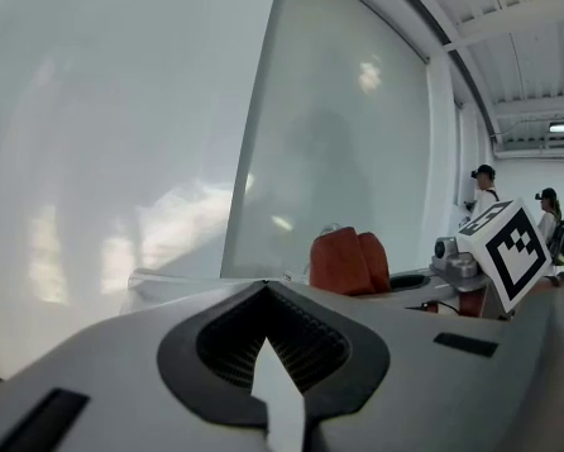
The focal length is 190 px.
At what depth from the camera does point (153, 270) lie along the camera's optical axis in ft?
1.498

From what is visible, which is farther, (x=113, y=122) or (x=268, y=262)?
(x=268, y=262)

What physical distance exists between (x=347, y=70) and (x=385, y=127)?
0.420 meters

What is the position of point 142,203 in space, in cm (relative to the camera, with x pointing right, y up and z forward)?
(-35.2, 4.7, 40.8)

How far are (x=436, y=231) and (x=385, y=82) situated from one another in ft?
4.031

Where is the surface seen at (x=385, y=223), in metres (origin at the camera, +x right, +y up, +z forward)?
(0.645, 0.001, 1.147)

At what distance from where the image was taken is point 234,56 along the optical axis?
1.374 ft

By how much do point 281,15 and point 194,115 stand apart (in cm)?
75.9

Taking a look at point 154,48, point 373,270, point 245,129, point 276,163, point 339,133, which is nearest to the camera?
point 373,270

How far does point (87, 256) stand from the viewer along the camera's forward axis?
0.364m

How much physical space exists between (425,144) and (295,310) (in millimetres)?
1861

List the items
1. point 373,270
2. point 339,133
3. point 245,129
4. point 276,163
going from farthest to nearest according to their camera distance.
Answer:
point 339,133, point 276,163, point 245,129, point 373,270

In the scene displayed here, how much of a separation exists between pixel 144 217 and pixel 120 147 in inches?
7.49

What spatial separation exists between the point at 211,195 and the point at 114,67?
1.495 feet

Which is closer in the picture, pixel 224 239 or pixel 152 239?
pixel 152 239

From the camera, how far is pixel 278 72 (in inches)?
25.38

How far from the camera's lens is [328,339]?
0.069m

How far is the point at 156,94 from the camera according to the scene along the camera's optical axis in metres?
0.355

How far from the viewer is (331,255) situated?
0.629 feet

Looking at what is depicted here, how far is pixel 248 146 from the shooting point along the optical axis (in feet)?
2.152

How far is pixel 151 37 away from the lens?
0.294 metres

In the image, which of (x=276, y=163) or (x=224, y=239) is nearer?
(x=224, y=239)

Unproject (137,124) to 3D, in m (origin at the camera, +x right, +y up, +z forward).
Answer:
(-0.364, 0.244, 0.355)
